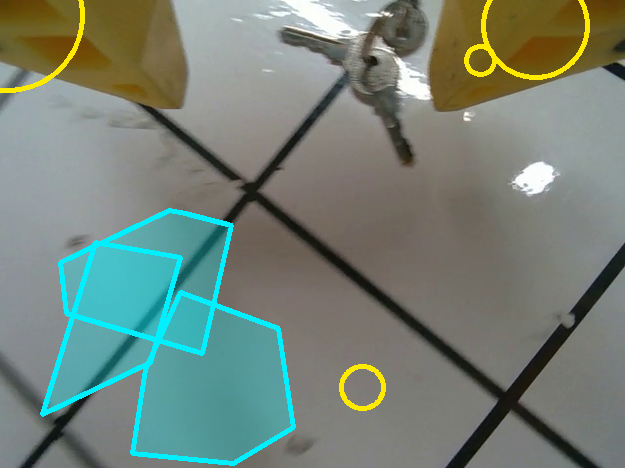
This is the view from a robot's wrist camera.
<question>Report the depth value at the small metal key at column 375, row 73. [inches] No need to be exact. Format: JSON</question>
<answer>{"value_in": 5}</answer>
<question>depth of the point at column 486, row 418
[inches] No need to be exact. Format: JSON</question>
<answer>{"value_in": 4}</answer>
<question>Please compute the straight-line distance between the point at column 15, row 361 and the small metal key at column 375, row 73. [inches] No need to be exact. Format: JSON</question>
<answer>{"value_in": 6}</answer>
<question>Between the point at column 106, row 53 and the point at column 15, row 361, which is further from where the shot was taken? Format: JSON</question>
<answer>{"value": "point at column 15, row 361"}</answer>
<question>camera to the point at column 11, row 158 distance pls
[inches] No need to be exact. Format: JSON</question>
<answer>{"value_in": 5}</answer>
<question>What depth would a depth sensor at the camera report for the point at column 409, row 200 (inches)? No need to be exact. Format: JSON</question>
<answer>{"value_in": 5}</answer>
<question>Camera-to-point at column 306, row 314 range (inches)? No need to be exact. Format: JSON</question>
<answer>{"value_in": 5}</answer>
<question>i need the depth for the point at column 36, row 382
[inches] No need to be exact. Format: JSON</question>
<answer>{"value_in": 5}</answer>
